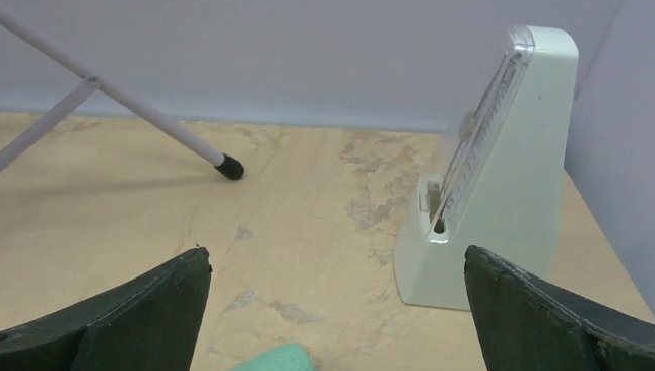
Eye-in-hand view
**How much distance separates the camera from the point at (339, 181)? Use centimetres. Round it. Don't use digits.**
Forty-five centimetres

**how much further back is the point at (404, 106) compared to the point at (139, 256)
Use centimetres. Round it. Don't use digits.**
Eighteen centimetres

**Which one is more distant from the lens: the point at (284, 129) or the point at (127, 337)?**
The point at (284, 129)

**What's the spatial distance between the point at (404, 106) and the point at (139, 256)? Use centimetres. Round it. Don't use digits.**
Thirty-four centimetres

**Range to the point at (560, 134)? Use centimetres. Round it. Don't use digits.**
Twenty-five centimetres

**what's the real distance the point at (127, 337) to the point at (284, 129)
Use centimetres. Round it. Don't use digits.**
Forty-four centimetres

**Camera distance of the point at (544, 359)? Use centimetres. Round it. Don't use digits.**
Nine centimetres

